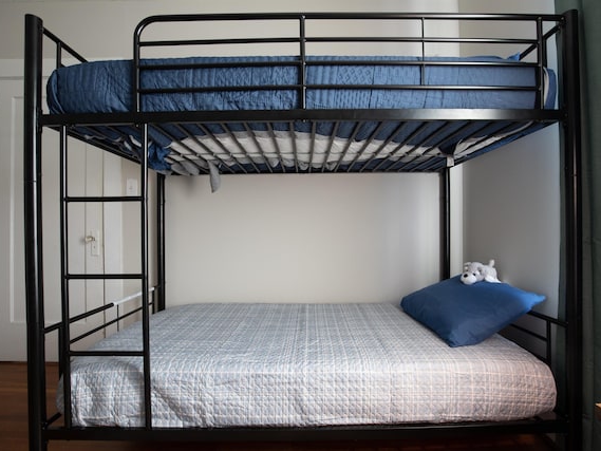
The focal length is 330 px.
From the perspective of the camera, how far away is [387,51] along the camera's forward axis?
8.58ft

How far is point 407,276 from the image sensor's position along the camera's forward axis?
2632mm

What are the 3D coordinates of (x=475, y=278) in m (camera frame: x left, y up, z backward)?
(-1.02, -0.31, -1.88)

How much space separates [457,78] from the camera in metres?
1.34

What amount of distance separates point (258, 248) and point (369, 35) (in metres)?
1.93

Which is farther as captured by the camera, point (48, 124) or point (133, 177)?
point (133, 177)

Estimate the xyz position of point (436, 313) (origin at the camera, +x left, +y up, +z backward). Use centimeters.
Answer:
(-74, -47, -175)

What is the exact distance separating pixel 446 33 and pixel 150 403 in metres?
3.17

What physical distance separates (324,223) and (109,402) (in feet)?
5.76

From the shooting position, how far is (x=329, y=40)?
1414mm

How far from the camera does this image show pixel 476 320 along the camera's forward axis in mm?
1537

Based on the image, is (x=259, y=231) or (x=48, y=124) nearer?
(x=48, y=124)

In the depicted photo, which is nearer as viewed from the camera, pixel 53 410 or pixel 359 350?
pixel 359 350

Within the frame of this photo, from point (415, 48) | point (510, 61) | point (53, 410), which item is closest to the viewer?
point (510, 61)

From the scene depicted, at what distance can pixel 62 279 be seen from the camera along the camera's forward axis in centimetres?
140

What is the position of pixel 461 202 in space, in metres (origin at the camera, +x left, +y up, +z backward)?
(-1.33, 0.19, -2.67)

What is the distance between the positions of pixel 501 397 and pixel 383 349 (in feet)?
1.65

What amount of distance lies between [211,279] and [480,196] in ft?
7.12

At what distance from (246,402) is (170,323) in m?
0.88

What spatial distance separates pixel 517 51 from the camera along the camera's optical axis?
201 cm

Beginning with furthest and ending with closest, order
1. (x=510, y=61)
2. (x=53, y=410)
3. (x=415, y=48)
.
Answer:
(x=415, y=48) → (x=53, y=410) → (x=510, y=61)

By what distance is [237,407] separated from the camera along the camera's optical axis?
1.36 meters

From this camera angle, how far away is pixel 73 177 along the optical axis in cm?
275
